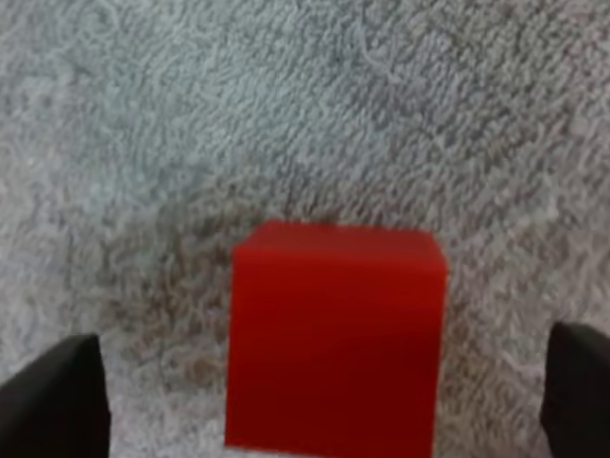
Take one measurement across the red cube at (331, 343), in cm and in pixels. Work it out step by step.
True size ≈ 3.8 cm
Endpoints: (229, 334), (439, 353)
Apparent size = √((439 - 229)² + (353 - 334)²) = 211 px
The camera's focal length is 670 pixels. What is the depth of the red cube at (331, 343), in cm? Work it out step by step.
Distance from the camera = focal length · true size / apparent size = 670 · 3.8 / 211 = 12.1 cm
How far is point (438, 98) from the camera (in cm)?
14.7
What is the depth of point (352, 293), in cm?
12.1
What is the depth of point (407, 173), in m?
0.15
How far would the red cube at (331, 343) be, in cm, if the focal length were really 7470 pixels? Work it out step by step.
Distance from the camera = focal length · true size / apparent size = 7470 · 3.8 / 211 = 134.5 cm
